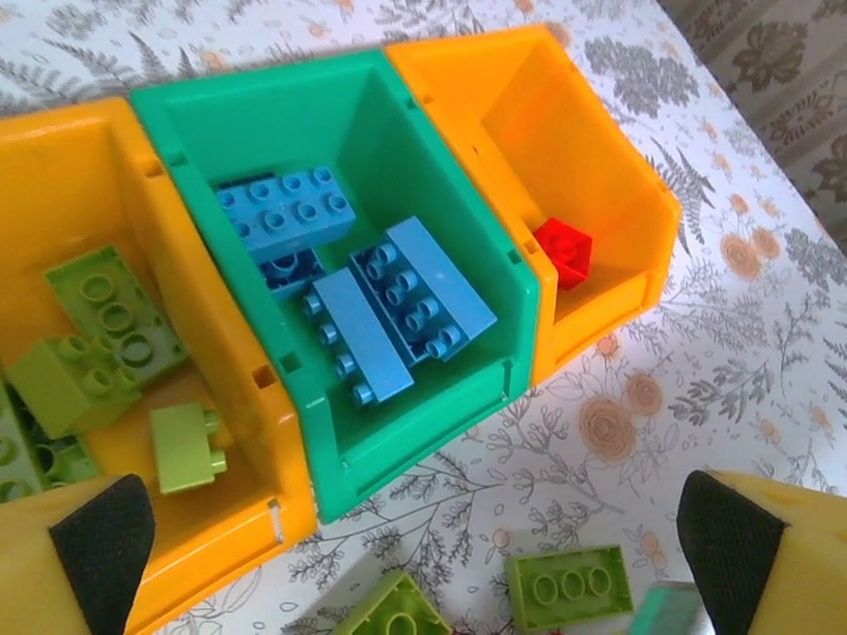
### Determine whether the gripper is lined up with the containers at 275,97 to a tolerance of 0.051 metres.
no

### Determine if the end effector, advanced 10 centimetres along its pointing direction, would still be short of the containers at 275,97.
yes

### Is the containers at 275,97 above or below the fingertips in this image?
above

